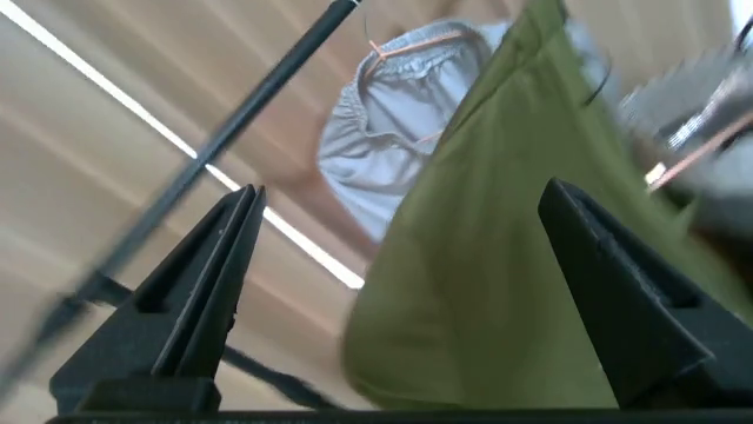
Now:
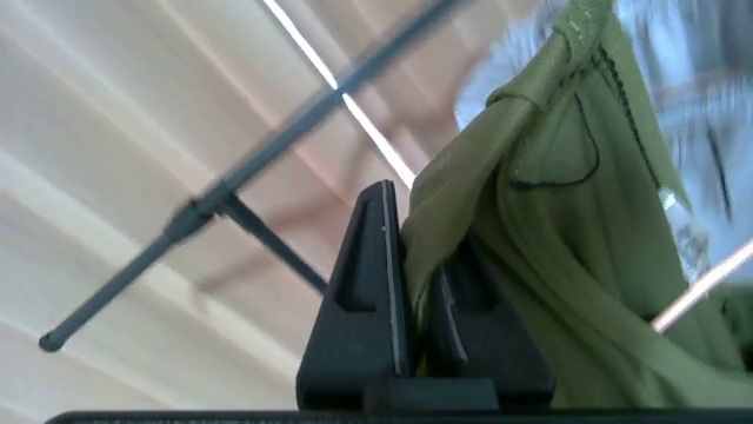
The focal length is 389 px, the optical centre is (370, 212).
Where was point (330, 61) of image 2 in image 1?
[190, 139]
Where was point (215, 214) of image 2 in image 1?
[90, 304]
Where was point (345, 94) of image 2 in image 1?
[207, 164]
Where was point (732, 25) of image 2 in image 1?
[486, 68]
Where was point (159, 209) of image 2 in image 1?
[17, 323]
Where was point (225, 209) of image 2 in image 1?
[102, 296]
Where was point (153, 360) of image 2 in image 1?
out of view
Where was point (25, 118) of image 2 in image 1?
out of view
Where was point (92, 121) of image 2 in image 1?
out of view
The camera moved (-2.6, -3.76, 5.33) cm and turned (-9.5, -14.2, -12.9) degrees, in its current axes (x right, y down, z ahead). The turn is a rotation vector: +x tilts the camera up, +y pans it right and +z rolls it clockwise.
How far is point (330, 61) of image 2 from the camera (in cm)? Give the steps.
Match in image 1: (190, 139)
Lens distortion: small
Corrected for the turn = (190, 139) rotated by (9.5, 14.2, 12.9) degrees = (317, 50)
Parallax in x = 317 - 330 = -13 px
Pixels from centre = 317 - 370 = -53 px
Depth = (focal length * move right - pixels from centre * move ahead) / parallax = (389 * (-2.6) - (-53) * 5.33) / (-13) = (-1011.4 - (-282.49)) / (-13) = -728.91 / (-13) = 56.1 cm
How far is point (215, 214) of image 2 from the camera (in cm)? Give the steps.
Match in image 1: (90, 304)
Lens distortion: small
Corrected for the turn = (90, 304) rotated by (9.5, 14.2, 12.9) degrees = (214, 185)
Parallax in y = 185 - 214 = -29 px
Pixels from centre = 185 - 212 = -27 px
Depth = (focal length * move down - pixels from centre * move ahead) / parallax = (389 * (-3.76) - (-27) * 5.33) / (-29) = (-1462.64 - (-143.91)) / (-29) = -1318.73 / (-29) = 45.5 cm
